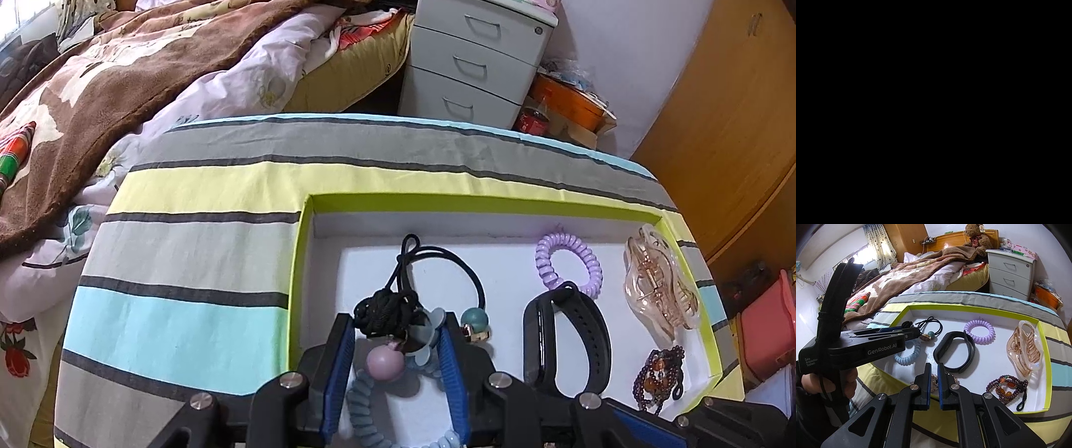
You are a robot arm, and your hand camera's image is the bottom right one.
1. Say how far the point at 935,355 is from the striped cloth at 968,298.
Roughly 18.2 cm.
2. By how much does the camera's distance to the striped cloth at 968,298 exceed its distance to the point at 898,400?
Roughly 18.3 cm.
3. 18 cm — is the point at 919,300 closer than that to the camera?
No.
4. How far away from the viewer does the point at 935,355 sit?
Roughly 14.7 cm.
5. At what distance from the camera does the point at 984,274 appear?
Roughly 70.0 cm.
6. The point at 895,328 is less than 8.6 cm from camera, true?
No.
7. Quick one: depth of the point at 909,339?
Roughly 15.9 cm.
